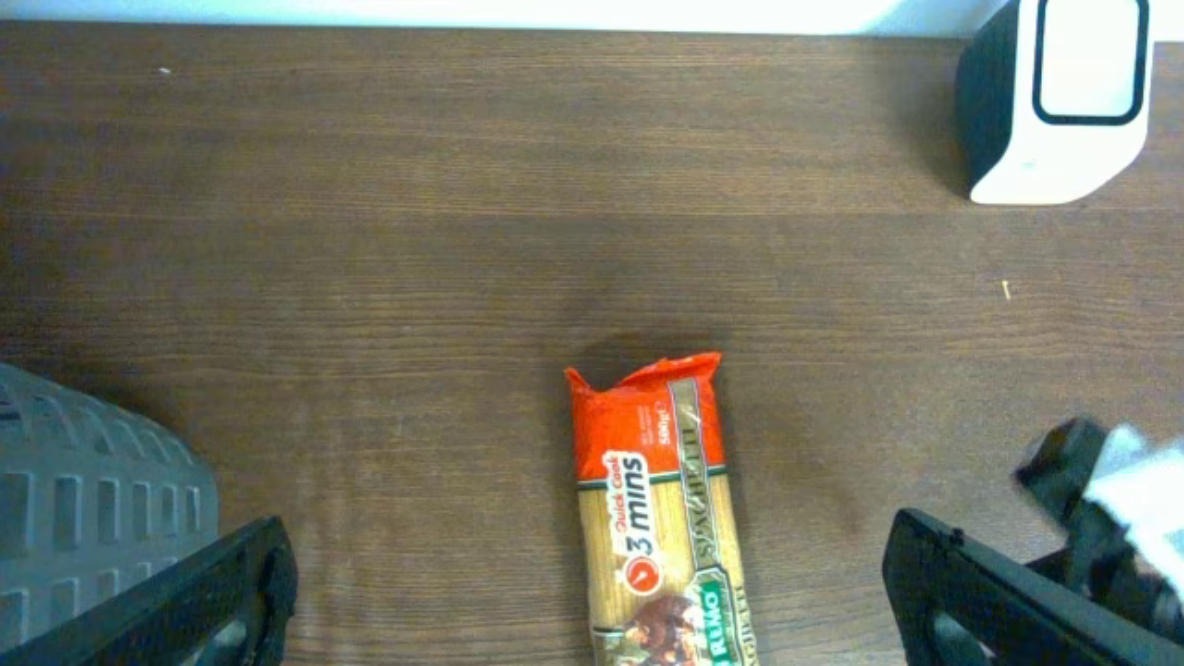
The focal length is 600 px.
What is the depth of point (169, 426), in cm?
34.9
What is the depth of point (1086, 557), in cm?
21.5
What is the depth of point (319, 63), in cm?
41.7
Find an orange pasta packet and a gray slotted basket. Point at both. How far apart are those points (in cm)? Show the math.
Orange pasta packet: at (668, 602), depth: about 31.1 cm
Gray slotted basket: at (108, 493), depth: about 23.1 cm
Difference in the image plane: about 24.1 cm
Depth difference = 31.1 - 23.1 = 8.0 cm
Straight-line distance = sqrt(difference in the image plane^2 + depth difference^2) = sqrt(24.1^2 + 8.0^2) = 25.4 cm
